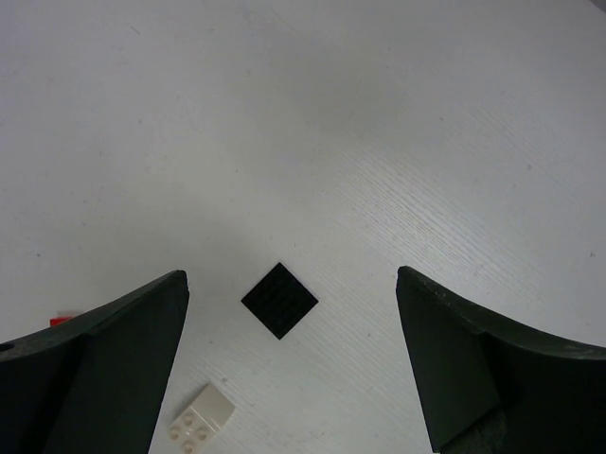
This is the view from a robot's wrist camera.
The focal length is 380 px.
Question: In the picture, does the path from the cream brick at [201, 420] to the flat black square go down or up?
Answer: up

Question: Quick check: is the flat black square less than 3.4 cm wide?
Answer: no

